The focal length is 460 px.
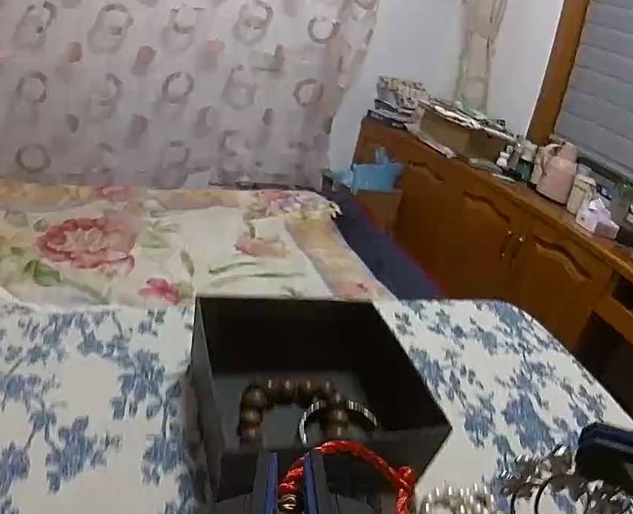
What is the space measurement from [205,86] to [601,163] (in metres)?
1.747

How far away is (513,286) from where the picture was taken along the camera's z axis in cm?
152.5

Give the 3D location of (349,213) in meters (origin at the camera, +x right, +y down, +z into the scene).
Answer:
(0.108, -0.145, 1.500)

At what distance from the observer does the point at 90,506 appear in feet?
0.621

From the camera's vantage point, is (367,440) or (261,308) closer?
(367,440)

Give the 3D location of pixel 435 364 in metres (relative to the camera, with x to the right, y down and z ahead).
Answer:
(0.105, 0.092, 0.382)

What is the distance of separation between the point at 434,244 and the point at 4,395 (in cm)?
179.9

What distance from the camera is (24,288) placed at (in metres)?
0.774

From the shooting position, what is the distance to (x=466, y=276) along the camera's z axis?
1.720m

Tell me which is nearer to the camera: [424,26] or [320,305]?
[320,305]

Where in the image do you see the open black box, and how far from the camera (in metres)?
[395,364], 0.292 metres

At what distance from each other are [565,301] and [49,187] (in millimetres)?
1649

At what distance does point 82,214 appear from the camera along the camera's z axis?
1.135 metres

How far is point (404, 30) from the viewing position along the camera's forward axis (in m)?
2.188

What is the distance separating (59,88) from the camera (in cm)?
163.9

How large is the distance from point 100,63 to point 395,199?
1.432m

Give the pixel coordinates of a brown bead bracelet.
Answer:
[284, 400]

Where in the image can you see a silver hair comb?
[557,498]

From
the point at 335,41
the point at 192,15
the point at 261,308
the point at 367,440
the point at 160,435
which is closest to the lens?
the point at 367,440

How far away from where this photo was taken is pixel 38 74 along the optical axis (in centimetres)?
156.5
